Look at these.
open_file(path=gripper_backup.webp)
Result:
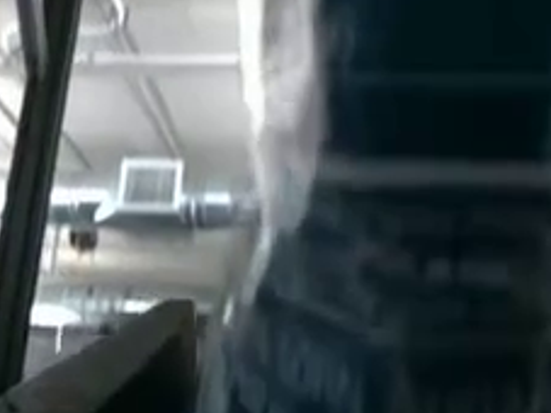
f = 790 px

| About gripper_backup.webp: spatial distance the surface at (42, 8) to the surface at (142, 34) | 239.6 centimeters |
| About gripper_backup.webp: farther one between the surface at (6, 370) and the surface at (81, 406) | The surface at (6, 370) |
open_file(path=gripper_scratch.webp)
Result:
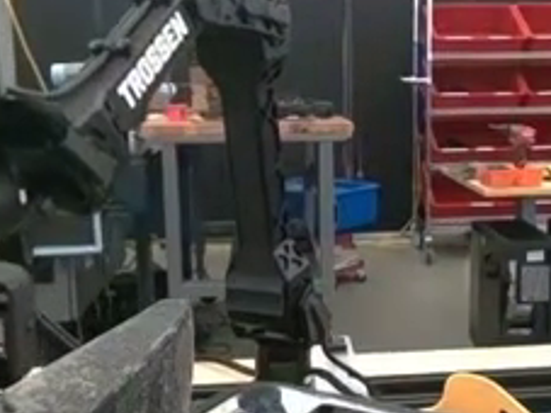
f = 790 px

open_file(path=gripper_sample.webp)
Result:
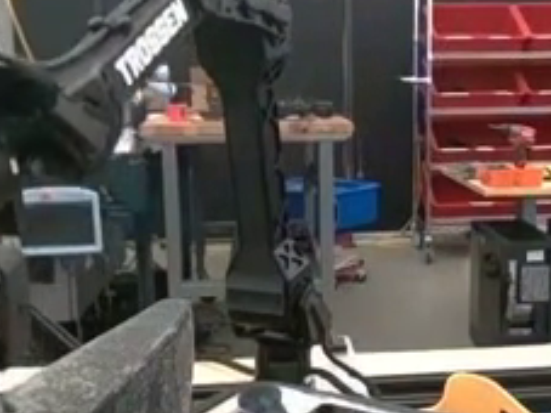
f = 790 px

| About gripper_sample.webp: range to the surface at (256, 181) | 68.6 centimeters |
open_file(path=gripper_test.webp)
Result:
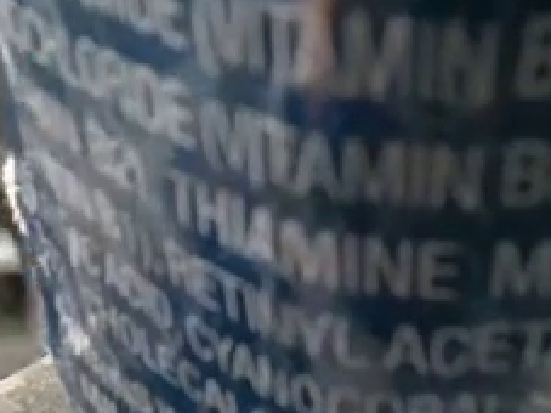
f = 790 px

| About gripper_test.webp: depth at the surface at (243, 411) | 5.6 centimeters |
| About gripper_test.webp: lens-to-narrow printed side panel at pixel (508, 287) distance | 4.9 centimeters |
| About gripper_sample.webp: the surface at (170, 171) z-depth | 250.1 centimeters |
